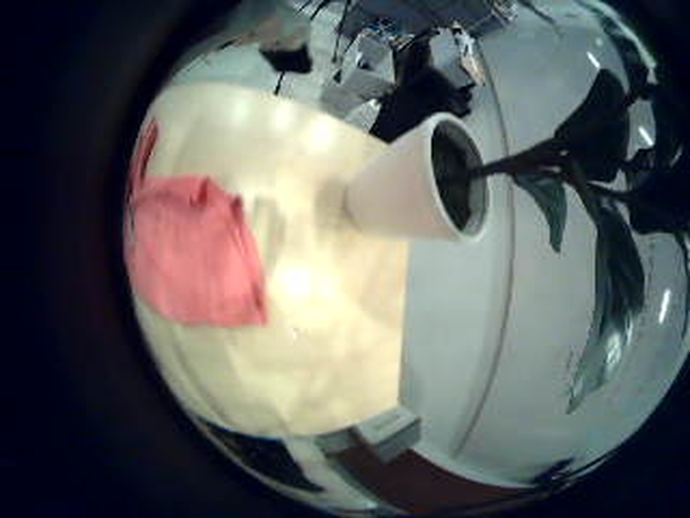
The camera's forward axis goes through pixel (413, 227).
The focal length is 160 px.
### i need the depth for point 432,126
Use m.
About 0.16 m

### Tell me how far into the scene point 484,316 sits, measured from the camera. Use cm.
About 66 cm

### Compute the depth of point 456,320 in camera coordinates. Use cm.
About 75 cm

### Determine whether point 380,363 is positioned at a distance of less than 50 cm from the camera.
Yes

